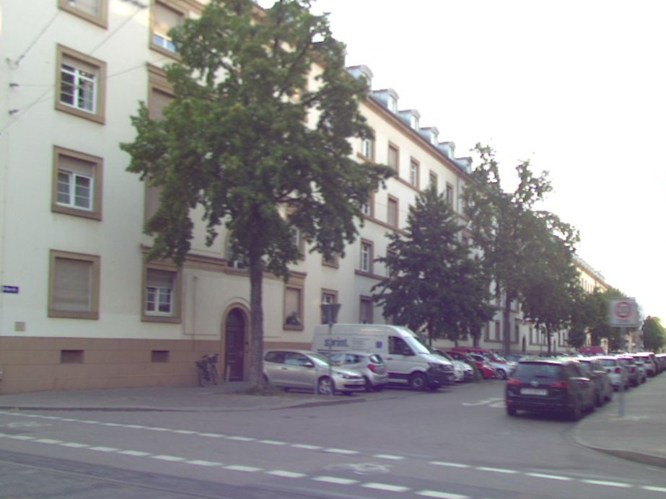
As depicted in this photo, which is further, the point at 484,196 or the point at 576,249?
the point at 484,196

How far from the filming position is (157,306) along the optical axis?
26.4m

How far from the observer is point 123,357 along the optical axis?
81.0ft

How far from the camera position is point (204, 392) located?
24505 mm

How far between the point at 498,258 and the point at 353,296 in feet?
52.7

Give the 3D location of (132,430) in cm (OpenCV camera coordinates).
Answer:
(-368, 325, 1327)

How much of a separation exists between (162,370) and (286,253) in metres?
6.20

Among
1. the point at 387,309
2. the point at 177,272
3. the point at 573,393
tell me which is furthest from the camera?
the point at 387,309

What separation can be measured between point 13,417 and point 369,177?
13.1 m

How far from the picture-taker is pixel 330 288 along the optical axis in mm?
35898

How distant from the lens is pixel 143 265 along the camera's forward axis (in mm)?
25658

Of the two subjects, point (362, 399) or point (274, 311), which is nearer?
point (362, 399)

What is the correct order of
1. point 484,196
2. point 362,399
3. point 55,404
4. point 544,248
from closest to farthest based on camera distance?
point 55,404
point 362,399
point 544,248
point 484,196

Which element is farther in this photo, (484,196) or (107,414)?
(484,196)

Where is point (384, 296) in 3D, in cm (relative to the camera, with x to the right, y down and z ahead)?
(291, 253, 3950)

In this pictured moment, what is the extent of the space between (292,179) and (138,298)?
8498 mm

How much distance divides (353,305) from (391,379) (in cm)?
1126

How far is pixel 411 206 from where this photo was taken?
47343 millimetres

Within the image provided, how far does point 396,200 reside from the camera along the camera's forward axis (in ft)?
148

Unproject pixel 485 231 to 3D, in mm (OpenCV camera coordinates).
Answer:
(10995, -1234, 51579)

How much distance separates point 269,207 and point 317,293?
15.3 meters

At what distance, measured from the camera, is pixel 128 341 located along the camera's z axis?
2487 cm

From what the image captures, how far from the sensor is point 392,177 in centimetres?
2446
